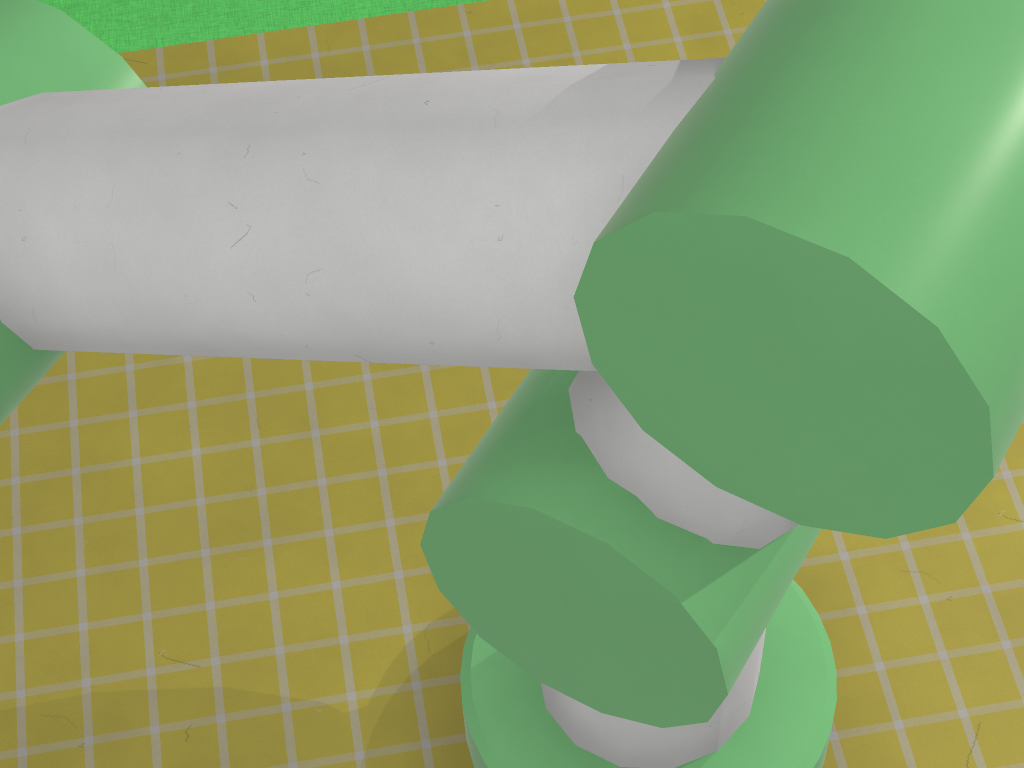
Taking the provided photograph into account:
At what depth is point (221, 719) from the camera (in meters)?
0.76

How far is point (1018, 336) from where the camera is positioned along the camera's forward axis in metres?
0.43

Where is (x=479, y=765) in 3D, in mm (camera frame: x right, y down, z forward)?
(-12, 141, 726)

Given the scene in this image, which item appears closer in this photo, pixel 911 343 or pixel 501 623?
pixel 911 343

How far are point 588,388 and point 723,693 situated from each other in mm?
100

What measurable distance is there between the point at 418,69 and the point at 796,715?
0.41 metres

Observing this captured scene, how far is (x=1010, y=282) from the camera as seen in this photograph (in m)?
0.43

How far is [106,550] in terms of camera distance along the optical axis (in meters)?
0.81

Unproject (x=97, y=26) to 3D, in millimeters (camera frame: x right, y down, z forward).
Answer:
(-463, -399, 2186)

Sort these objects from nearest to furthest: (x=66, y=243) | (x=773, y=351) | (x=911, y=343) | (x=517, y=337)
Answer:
(x=911, y=343) → (x=773, y=351) → (x=517, y=337) → (x=66, y=243)

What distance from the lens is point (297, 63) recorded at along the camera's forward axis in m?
0.98

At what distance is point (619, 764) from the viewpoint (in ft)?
2.31

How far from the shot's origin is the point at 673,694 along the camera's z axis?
1.967ft

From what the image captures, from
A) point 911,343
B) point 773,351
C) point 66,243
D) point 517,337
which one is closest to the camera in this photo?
point 911,343

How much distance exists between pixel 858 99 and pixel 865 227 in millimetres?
38

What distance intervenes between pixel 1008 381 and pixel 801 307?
4.8 cm

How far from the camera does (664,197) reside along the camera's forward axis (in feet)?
1.42

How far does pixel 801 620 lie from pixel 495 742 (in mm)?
125

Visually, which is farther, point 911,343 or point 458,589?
point 458,589

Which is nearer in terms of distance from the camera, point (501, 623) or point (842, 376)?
point (842, 376)

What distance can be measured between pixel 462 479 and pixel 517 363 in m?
0.08

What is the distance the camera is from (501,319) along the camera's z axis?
50.4 cm

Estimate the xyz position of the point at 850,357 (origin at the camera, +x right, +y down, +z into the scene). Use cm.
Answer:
(7.5, -0.6, 43.3)
